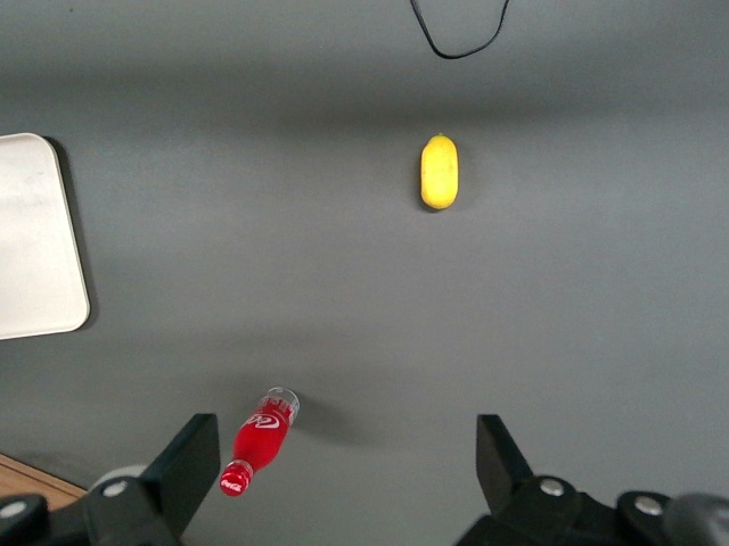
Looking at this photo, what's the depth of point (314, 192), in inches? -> roughly 22.3 inches
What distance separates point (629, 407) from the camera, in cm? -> roughly 59.9 centimetres
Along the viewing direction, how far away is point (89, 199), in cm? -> roughly 57.8 centimetres
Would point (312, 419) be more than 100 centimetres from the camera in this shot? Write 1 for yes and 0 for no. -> 0
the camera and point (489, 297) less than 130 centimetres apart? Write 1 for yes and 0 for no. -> 1
